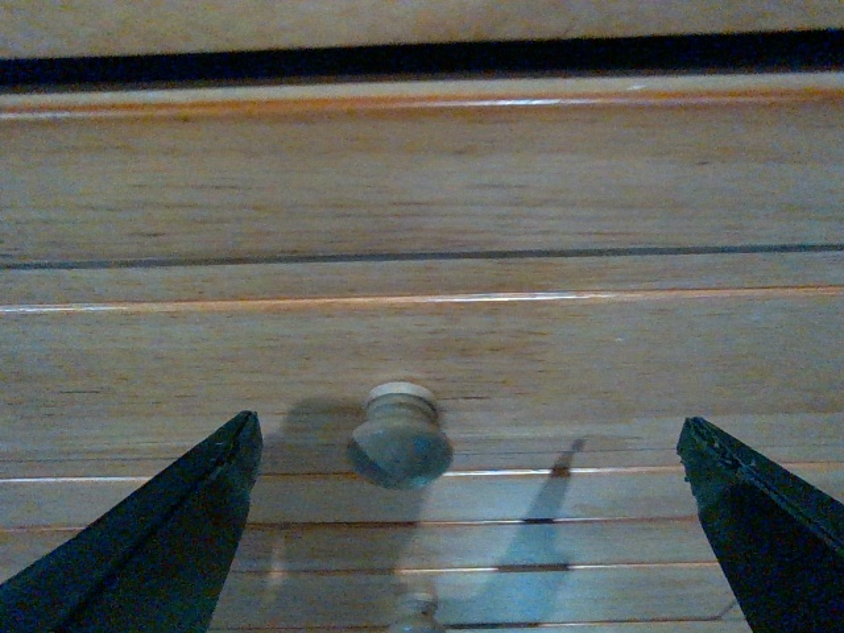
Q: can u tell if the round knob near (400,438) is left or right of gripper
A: Left
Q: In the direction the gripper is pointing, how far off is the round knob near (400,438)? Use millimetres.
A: ~11 millimetres
